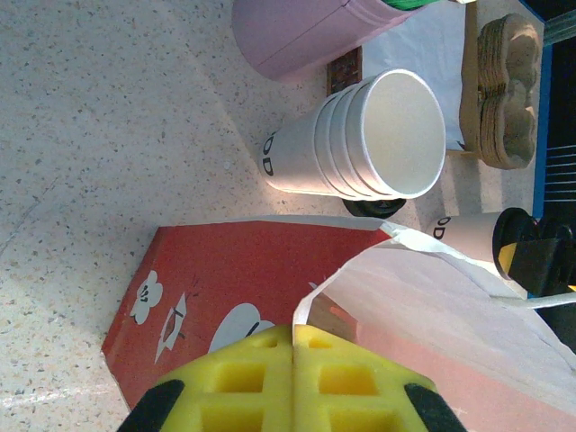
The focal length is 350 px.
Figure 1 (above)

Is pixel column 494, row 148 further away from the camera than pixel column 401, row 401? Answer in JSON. {"result": true}
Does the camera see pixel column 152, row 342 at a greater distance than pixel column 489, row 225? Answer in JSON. {"result": false}
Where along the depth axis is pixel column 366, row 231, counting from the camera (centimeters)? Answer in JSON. {"result_cm": 9.5}
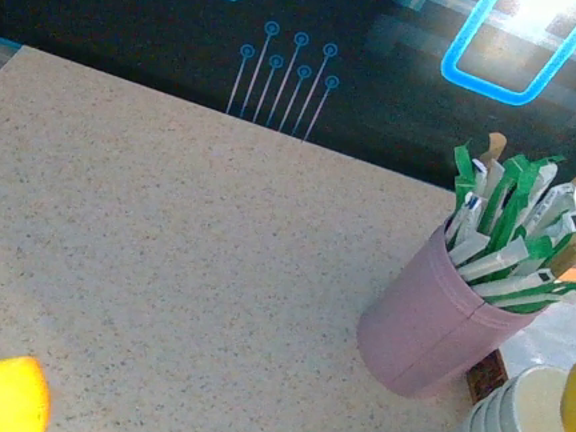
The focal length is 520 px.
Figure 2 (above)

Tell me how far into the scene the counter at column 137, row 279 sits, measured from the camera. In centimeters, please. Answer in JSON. {"result_cm": 47.3}
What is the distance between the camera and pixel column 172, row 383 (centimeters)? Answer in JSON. {"result_cm": 42.4}
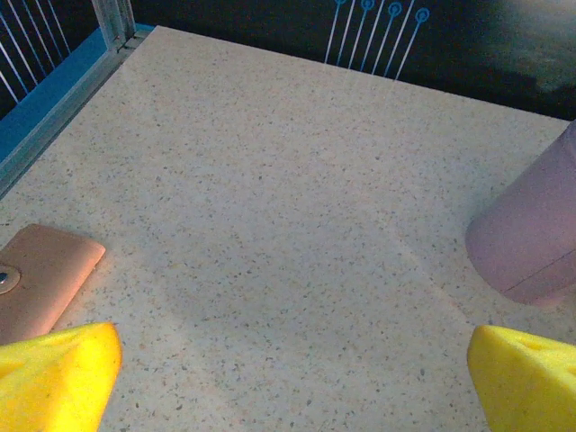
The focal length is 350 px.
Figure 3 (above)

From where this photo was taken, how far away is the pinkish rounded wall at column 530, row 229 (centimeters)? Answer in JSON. {"result_cm": 27.7}
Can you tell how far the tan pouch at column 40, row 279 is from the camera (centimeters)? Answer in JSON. {"result_cm": 26.3}
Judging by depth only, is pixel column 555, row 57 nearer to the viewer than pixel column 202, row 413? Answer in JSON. {"result": false}
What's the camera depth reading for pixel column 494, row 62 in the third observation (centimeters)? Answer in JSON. {"result_cm": 48.8}
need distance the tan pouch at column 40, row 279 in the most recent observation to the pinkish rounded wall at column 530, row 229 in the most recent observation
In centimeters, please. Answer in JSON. {"result_cm": 38.3}
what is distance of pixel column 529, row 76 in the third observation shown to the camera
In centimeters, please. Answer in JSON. {"result_cm": 49.4}
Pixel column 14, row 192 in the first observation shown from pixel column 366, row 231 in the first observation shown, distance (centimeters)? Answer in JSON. {"result_cm": 26.8}
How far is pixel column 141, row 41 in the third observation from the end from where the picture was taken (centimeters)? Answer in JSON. {"result_cm": 29.5}
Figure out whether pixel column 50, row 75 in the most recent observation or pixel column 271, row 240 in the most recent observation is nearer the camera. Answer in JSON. {"result": "pixel column 271, row 240 in the most recent observation"}
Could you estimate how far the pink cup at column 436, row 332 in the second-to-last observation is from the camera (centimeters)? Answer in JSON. {"result_cm": 41.8}
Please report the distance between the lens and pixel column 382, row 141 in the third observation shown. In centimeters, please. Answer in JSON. {"result_cm": 43.0}
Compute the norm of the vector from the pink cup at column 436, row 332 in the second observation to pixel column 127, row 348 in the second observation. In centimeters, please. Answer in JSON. {"result_cm": 25.1}
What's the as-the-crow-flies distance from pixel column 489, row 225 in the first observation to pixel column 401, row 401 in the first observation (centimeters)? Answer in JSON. {"result_cm": 42.6}
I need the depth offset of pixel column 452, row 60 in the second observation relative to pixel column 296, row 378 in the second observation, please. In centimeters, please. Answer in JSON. {"result_cm": 14.7}
